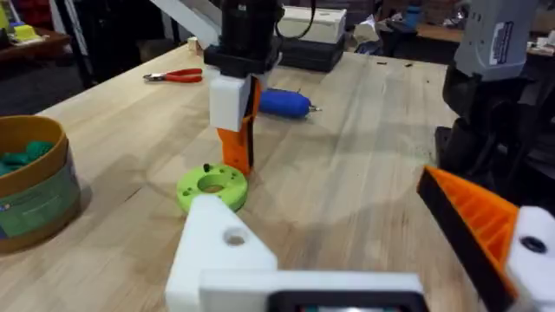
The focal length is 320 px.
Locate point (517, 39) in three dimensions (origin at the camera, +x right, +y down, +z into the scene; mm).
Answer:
(265, -131, 345)

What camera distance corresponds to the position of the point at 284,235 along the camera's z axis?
36.3cm

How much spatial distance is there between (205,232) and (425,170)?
0.143 metres

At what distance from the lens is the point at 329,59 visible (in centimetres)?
76.0

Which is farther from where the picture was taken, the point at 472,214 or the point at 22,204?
the point at 22,204

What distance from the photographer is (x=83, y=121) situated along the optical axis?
56.5 cm

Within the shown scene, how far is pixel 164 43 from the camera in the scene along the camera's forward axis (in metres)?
2.423

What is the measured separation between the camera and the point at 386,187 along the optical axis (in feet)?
1.434

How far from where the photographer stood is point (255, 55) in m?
0.320

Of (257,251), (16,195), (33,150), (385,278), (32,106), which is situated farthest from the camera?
(32,106)

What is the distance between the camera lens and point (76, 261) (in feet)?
1.078

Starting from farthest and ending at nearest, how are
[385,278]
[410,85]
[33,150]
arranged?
[410,85], [33,150], [385,278]

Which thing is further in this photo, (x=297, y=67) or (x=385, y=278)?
(x=297, y=67)

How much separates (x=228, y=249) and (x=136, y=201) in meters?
0.316

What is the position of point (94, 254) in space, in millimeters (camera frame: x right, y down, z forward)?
(-192, 101, 336)

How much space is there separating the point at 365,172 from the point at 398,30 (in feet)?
4.218

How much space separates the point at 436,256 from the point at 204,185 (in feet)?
0.947

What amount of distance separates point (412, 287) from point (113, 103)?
2.148 ft

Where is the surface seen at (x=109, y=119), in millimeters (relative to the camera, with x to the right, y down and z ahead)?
(-301, -73, 576)

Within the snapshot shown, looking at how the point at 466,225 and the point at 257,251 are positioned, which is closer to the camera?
the point at 257,251

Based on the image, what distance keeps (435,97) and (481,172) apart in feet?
1.009

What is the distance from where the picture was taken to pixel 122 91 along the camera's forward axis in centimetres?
67.2

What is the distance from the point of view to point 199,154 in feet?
1.607
